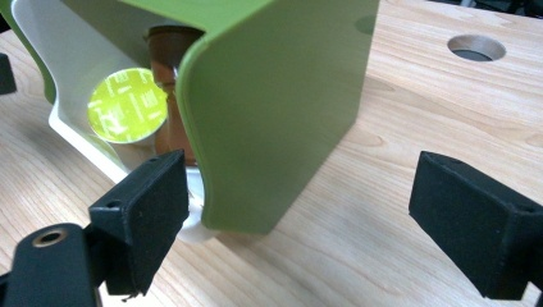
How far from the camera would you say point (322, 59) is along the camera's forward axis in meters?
0.13

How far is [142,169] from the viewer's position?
7.8 centimetres

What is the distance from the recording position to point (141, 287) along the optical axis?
0.217 feet

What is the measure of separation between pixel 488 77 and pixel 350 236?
0.658ft

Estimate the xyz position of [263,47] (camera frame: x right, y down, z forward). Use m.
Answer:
(-0.002, -0.033, 0.087)

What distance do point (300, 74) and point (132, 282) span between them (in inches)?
3.63

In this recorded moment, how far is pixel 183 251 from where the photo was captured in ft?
0.55

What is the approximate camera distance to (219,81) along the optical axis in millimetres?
78

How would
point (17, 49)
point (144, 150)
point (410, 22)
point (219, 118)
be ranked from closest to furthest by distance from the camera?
point (219, 118) < point (144, 150) < point (410, 22) < point (17, 49)

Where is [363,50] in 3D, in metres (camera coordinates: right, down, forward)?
(0.055, -0.062, 0.166)

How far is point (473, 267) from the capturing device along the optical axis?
0.07m

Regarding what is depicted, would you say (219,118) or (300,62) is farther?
(300,62)

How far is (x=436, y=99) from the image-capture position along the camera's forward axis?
0.23 m

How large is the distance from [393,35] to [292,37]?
0.26 meters

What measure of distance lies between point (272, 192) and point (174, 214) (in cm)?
7.0

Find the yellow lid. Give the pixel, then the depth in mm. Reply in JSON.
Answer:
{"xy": [129, 105], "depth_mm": 163}

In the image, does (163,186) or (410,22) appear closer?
(163,186)

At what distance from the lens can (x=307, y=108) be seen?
135 mm
